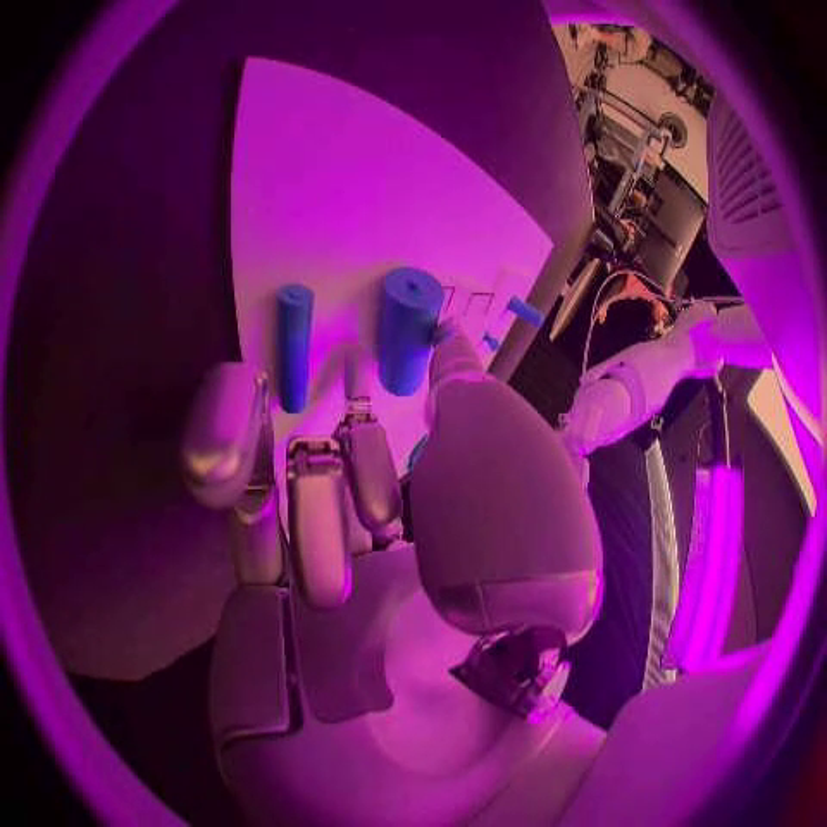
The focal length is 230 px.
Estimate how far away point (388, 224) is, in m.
0.101
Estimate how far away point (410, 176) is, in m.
0.090
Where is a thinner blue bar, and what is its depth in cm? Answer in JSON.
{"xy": [297, 343], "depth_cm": 8.7}
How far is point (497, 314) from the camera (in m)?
0.269
